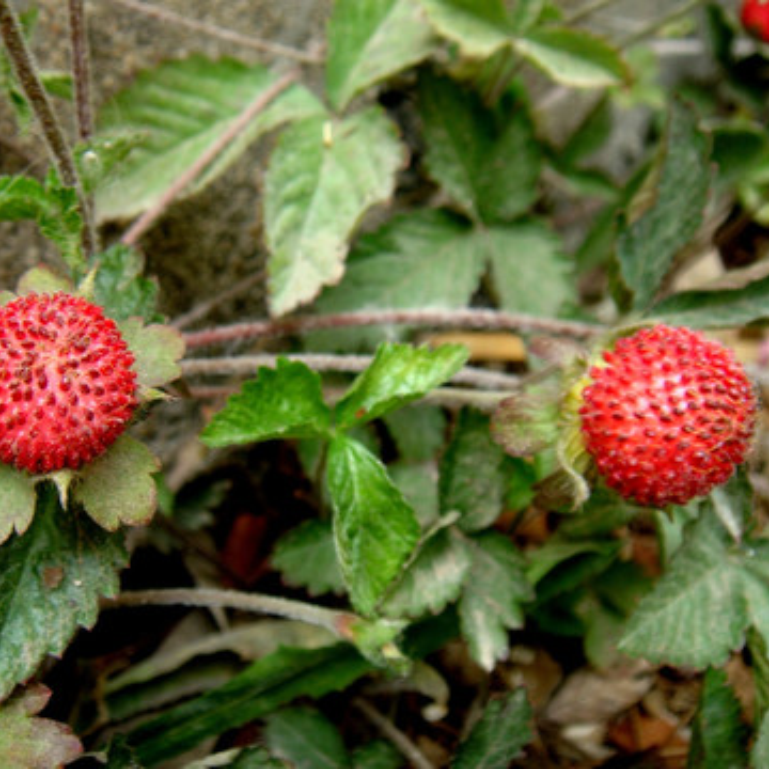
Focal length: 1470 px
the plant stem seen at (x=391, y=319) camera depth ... 4.7 inches.
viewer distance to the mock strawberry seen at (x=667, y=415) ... 3.9 inches.
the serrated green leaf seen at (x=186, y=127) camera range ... 4.8 inches.
